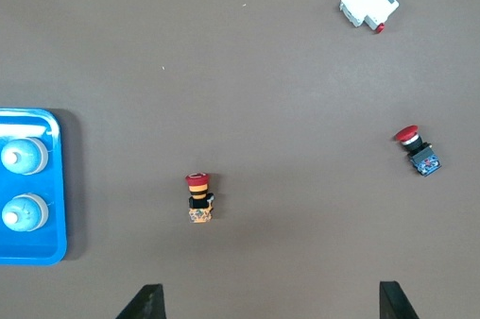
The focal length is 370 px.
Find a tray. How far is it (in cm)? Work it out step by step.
Position in the image: (50, 183)
Opposite edges: (29, 109), (29, 264)
Size in pixels = 264 - 109 = 155 px
Real size ~ 26.3 cm
Distance from the camera = focal length * real size / size in pixels = 370 * 26.3 / 155 = 62.8 cm
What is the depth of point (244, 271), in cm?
63.2
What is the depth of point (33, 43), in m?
0.60
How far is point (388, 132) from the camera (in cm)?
59.6
